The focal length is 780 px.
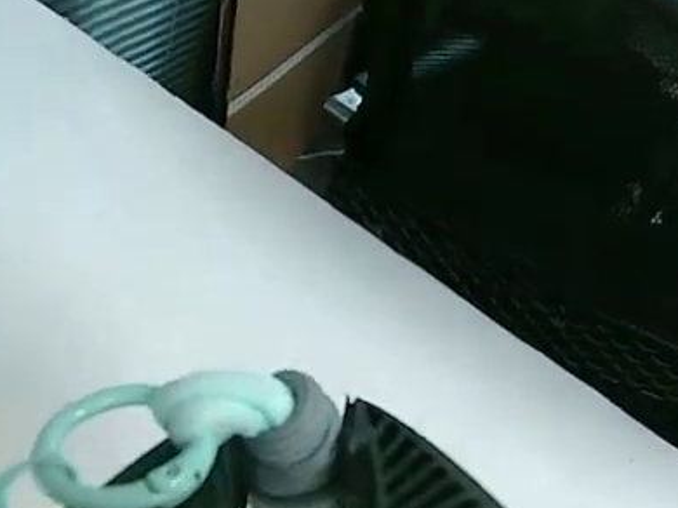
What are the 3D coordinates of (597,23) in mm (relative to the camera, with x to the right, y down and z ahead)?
(125, -111, 390)

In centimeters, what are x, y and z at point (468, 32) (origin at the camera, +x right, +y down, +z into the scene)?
(7.5, -12.8, 46.2)

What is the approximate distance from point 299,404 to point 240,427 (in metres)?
0.011

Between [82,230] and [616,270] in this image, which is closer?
[82,230]

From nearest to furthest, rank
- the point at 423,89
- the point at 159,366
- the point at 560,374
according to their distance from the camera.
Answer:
the point at 159,366, the point at 560,374, the point at 423,89

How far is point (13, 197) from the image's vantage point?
0.386 m

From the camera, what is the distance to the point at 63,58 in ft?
1.516

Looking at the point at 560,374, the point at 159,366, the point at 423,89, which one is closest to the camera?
the point at 159,366

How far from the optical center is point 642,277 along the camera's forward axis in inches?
20.51

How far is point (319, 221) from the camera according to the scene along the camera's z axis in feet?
1.444

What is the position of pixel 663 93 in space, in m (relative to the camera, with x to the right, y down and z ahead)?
(0.163, -0.081, 0.403)

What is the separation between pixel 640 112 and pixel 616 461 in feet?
0.602

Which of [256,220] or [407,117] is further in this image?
[407,117]

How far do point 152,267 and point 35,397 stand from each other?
0.290 feet

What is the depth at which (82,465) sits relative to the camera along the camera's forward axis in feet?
1.020

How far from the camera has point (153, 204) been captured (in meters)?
0.411

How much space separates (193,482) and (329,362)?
27.3cm

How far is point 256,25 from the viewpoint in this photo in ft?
4.118

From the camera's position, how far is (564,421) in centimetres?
39.9

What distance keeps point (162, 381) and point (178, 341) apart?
23 mm

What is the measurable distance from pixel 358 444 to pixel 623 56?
0.333m

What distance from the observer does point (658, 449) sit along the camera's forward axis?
406 millimetres
